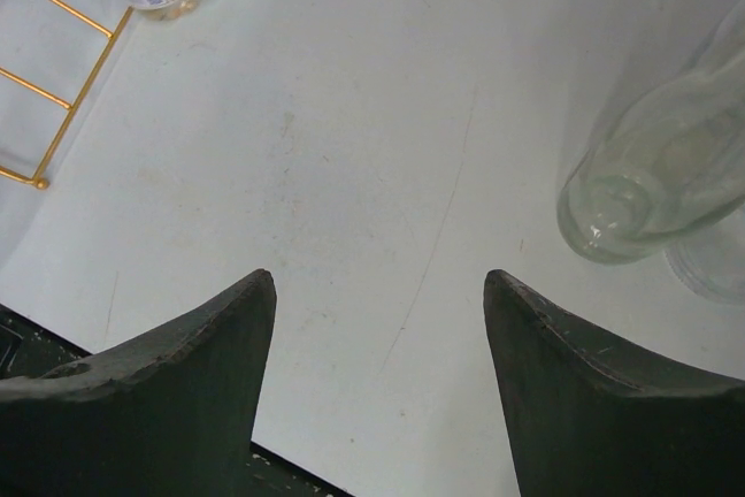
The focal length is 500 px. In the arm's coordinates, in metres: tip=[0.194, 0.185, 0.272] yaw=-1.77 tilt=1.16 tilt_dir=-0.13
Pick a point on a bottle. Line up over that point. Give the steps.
Bottle: pixel (677, 163)
Spot straight below the gripper: (432, 331)
Gap right in the picture ≈ 0.135 m
Gap up in the picture ≈ 0.069 m
Picture right, in the arm's axes = (cos(yaw), sin(yaw)) = (cos(-1.77), sin(-1.77)) = (-0.198, -0.980)
Picture up, in the arm's axes = (-sin(yaw), cos(yaw)) = (0.980, -0.198)
Move = gap right × picture right + gap up × picture up = 0.135 × (-0.198, -0.980) + 0.069 × (0.980, -0.198) = (0.041, -0.146) m
New position = tip + move = (0.194, 0.185) + (0.041, -0.146) = (0.235, 0.039) m
Length of the move = √(0.041² + (-0.146)²) = 0.152 m
Lined up before moving (within 0.02 m)? 0.152 ≥ 0.02, so no
